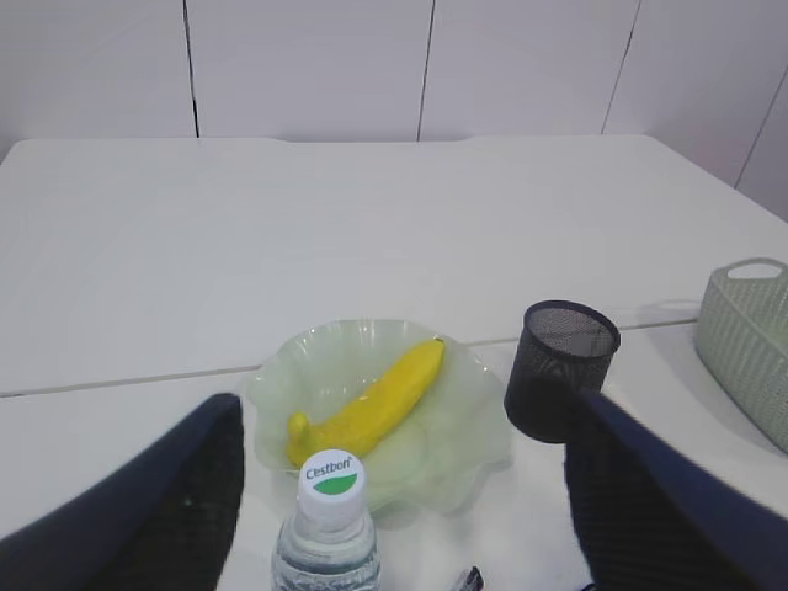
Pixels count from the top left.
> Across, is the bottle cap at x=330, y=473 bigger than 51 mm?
No.
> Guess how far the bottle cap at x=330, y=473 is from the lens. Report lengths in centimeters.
29.3 cm or so.
